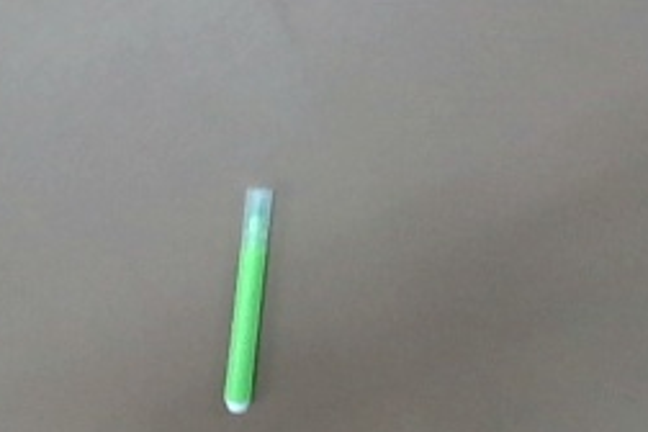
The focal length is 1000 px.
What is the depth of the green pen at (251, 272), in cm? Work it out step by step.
Physical size: about 13.3 cm
Edge pixels: (236, 413), (261, 188)
Size in the image = sqrt((261 - 236)^2 + (413 - 188)^2) = 226 px
Depth = focal length * physical size / size in the image = 1000 * 13.3 / 226 = 58.8 cm
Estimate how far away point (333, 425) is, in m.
0.595
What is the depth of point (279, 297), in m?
0.585
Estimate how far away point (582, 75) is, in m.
0.578
